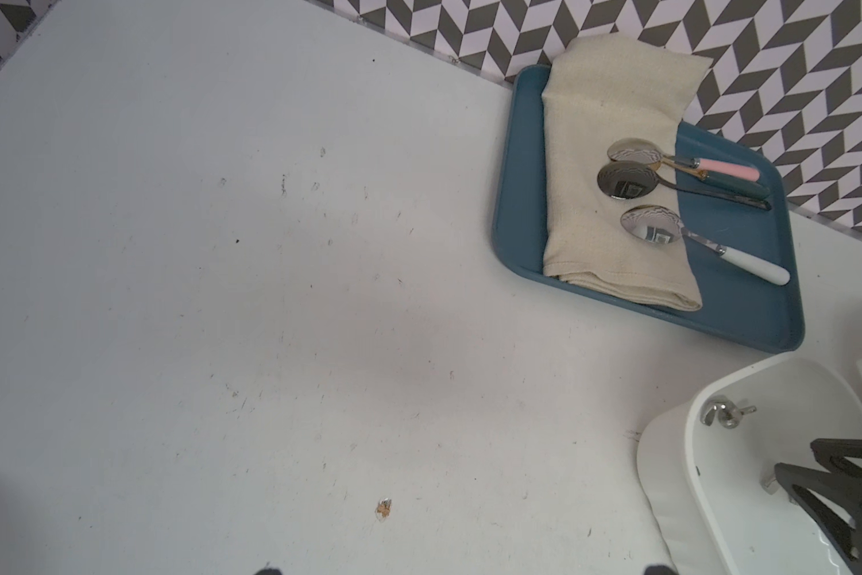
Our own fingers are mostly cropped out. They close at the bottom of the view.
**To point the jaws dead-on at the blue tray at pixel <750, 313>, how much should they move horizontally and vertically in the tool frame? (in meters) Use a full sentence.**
The in-plane displacement from the gripper axis to the blue tray at pixel <750, 313> amounts to 0.308 m right and 0.052 m down.

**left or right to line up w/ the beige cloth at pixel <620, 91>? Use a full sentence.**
In the photo, the beige cloth at pixel <620, 91> is found to the right of the gripper.

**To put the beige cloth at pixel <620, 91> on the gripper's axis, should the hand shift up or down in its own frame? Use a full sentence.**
In the gripper's own frame, the vertical direction toward the beige cloth at pixel <620, 91> is up.

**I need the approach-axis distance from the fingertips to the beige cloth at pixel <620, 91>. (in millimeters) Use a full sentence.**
The forward offset of the beige cloth at pixel <620, 91> from the gripper's fingertips along the tool axis is 371 mm.

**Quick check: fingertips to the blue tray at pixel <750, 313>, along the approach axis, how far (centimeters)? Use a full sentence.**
The fingertips would draw even with the blue tray at pixel <750, 313> after a forward move of 28.2 cm.

